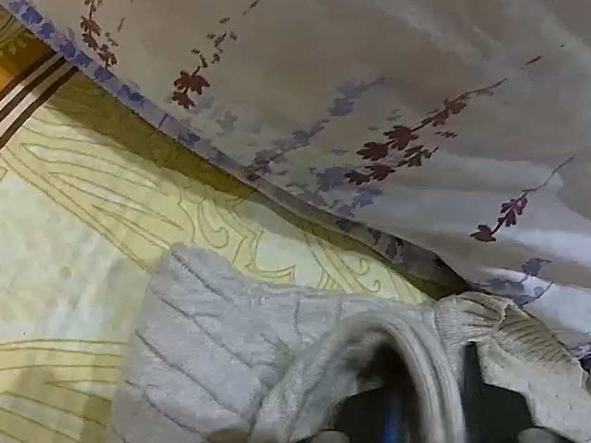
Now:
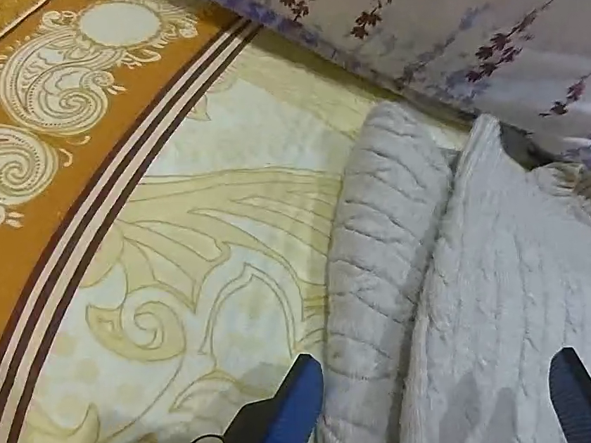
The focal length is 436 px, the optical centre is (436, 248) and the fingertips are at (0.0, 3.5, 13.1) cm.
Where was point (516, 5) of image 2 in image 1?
[434, 85]
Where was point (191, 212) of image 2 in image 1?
out of view
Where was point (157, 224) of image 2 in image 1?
out of view
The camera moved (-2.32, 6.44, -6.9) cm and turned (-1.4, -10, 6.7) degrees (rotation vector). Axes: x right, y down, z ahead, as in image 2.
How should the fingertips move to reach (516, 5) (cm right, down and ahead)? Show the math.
Same point in image 1: (434, 85)
Lens distortion: too large to triangulate
Depth by eye ≈ 17.3 cm
Right of the camera ≈ 3.6 cm
Down from the camera ≈ -11.0 cm
From the fingertips = (right, down, depth) − fingertips = (3.6, -11.0, 17.3) − (0.0, 3.5, 13.1) = (3.6, -14.5, 4.2) cm
Is that point where the fingertips would close? no
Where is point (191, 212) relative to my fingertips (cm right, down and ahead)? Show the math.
Same point in image 1: out of view, so can't triangulate
Depth by eye ≈ 12.7 cm
Right of the camera ≈ -8.1 cm
Down from the camera ≈ -1.2 cm
From the fingertips = (right, down, depth) − fingertips = (-8.1, -1.2, 12.7) − (0.0, 3.5, 13.1) = (-8.1, -4.7, -0.4) cm
Is that point where the fingertips would close? no
